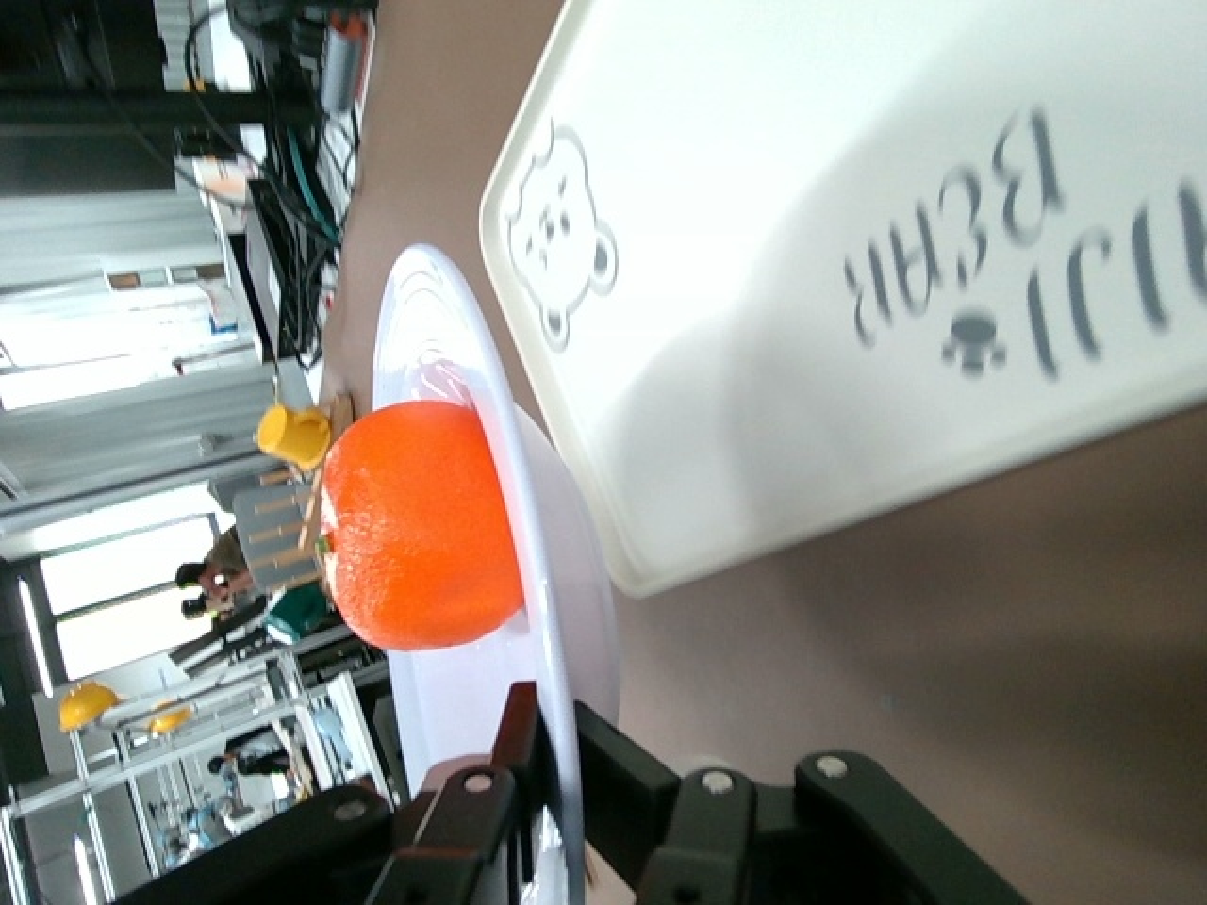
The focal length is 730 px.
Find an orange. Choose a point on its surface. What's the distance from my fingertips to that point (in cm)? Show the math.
Where the fingertips would meet: at (560, 721), depth: about 16.4 cm
Orange: at (417, 532), depth: about 18.6 cm
Ahead = object depth - fingertip depth = 18.6 - 16.4 = 2.2 cm
Right of the fingertips: about -3.8 cm
Down from the fingertips: about -4.0 cm
Distance = sqrt(ahead^2 + right^2 + down^2) = sqrt(2.2^2 + (-3.8)^2 + (-4.0)^2) = 5.9 cm
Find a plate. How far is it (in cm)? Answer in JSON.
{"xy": [434, 353], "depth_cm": 22.2}
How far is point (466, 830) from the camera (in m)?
0.102
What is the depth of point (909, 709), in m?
0.284
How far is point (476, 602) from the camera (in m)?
0.194
